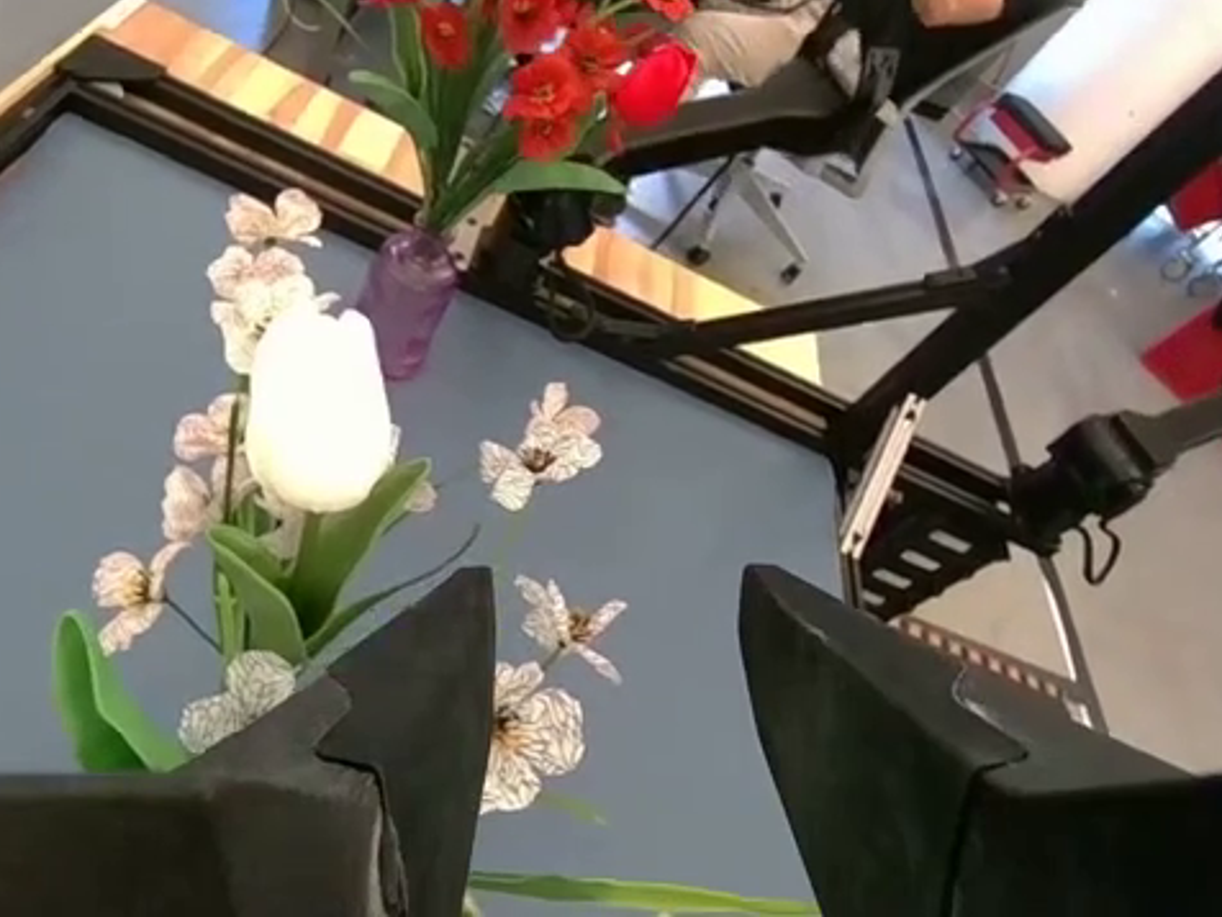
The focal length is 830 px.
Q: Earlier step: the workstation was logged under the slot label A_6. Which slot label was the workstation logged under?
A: The workstation was logged under slot label A_6.
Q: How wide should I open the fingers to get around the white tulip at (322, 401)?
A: Approximately 3.1 cm
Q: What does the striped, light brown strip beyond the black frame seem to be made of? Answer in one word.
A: Wood
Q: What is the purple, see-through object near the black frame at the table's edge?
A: It is a vase with flowers in it.
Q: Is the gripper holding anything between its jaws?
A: No, the jaws are open and nothing is gripped between them.
